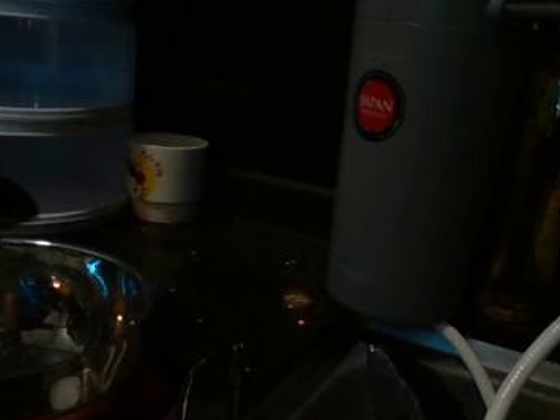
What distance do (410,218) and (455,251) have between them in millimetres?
46

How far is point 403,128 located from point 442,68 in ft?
0.15

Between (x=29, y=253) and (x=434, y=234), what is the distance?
0.905 ft

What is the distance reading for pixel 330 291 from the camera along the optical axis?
1.693 ft

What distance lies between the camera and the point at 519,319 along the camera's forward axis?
0.50 m

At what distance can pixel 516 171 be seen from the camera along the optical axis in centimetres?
46.5

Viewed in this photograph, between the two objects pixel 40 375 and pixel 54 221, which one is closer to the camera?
pixel 40 375

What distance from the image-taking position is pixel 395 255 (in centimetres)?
46.7

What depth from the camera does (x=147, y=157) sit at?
622 millimetres

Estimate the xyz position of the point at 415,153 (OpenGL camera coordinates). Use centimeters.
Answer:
(9.2, 3.7, -43.7)

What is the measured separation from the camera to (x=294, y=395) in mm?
408

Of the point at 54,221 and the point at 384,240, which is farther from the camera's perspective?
the point at 54,221

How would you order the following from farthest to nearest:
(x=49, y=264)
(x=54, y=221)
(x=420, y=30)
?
(x=54, y=221) → (x=420, y=30) → (x=49, y=264)

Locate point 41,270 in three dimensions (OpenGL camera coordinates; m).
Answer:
(-0.126, -0.032, -0.328)

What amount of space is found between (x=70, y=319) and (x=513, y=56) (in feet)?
1.04

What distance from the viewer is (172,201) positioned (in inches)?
24.93

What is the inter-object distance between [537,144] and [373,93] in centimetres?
12.3

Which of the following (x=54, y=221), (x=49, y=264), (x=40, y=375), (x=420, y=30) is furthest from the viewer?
(x=54, y=221)

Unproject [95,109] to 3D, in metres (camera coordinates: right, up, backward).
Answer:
(-0.170, 0.092, -0.586)

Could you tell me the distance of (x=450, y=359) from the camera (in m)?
0.49

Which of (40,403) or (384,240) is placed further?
(384,240)

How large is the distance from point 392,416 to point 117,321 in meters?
0.22

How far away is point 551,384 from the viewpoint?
0.45 metres
